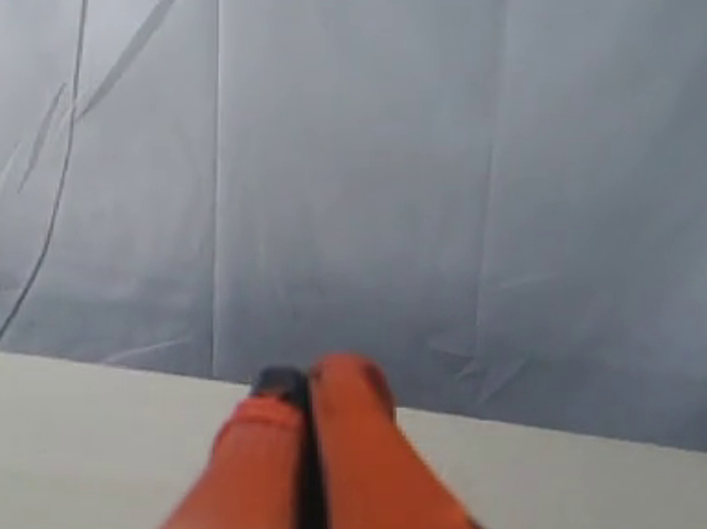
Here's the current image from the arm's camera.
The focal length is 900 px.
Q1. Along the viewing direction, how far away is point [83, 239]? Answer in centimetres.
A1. That's 91.4 cm.

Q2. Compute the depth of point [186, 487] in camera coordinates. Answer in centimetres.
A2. 63.4 cm, roughly.

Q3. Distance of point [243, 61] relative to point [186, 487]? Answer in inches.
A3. That's roughly 14.9 in.

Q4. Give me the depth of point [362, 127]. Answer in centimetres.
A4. Depth: 80.6 cm.

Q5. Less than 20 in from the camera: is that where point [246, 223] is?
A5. nope

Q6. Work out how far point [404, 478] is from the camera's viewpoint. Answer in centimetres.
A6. 9.1 cm, roughly.

